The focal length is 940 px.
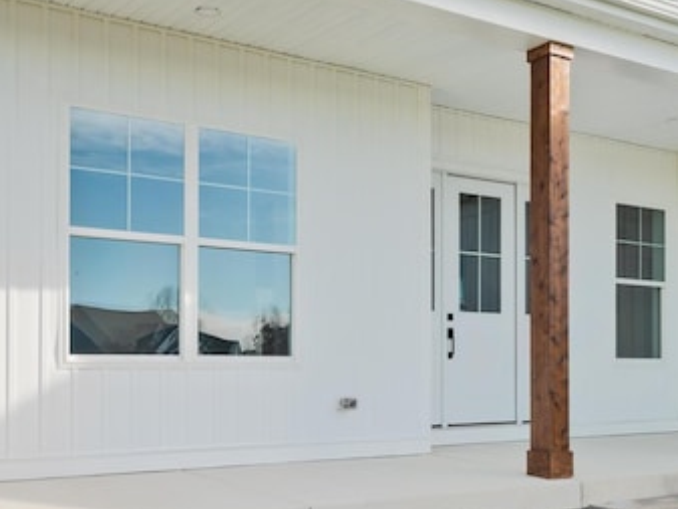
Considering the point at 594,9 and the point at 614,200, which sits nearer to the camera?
the point at 594,9

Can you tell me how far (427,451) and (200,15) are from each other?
330 cm

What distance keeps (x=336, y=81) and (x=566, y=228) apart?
2.11 m

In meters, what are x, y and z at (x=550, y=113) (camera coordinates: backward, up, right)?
(-5.56, 0.83, 1.25)

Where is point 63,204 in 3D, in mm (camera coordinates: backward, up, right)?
(-5736, 281, -1580)

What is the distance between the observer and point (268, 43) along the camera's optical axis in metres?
6.35

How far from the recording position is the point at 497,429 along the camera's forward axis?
753 cm

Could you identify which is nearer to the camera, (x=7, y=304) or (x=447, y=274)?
(x=7, y=304)

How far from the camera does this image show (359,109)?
22.4ft

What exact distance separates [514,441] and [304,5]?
12.6ft

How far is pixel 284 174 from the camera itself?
257 inches

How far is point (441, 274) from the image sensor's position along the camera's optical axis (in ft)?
24.5

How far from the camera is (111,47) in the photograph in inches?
236

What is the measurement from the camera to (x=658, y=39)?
19.7 feet

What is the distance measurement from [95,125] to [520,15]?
2.60 meters

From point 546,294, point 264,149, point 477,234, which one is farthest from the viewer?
point 477,234

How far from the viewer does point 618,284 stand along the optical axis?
27.6ft

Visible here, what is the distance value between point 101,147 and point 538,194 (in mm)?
2626

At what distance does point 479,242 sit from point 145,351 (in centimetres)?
302

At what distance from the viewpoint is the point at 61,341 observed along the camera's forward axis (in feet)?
18.6

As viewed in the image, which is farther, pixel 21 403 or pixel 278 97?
pixel 278 97

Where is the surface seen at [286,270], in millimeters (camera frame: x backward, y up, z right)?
(-6474, -113, -345)

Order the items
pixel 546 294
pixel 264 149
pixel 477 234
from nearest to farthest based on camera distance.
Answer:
pixel 546 294 → pixel 264 149 → pixel 477 234
